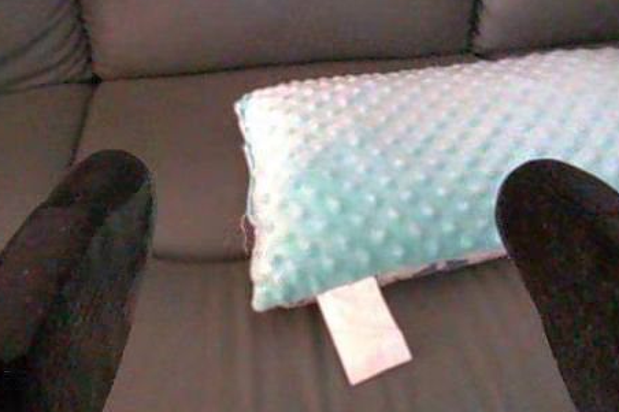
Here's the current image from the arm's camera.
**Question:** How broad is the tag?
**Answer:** approx. 4.6 centimeters

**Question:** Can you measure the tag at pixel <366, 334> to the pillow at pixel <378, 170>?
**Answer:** approx. 12.3 centimeters

